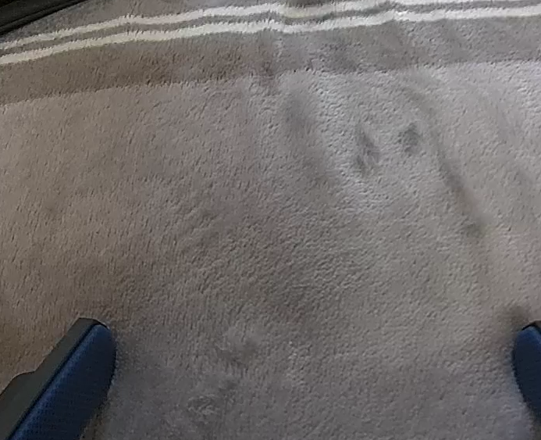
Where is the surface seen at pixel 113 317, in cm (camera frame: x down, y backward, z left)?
(3.3, -15.4, 5.3)

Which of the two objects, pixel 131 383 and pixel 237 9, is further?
pixel 237 9

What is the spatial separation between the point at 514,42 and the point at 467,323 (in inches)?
6.06

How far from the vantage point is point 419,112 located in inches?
7.48

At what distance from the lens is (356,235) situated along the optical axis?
16.2cm

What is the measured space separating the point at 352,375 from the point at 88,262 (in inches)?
3.90

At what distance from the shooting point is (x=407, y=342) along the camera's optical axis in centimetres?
14.0

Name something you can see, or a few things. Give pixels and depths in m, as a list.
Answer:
- grey blanket [317,209]: 0.169 m

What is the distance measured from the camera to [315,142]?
7.31 inches

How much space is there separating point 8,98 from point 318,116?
165 mm

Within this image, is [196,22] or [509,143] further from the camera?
[196,22]

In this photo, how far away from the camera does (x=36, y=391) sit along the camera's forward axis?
3.62 inches

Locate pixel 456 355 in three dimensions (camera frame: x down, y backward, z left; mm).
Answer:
(42, -135, -55)

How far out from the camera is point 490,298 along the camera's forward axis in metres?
0.14

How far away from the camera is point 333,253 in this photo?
0.16 metres

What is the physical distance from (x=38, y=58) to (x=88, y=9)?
5.0cm

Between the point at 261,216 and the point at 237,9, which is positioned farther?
the point at 237,9

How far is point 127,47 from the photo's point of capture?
0.24 m
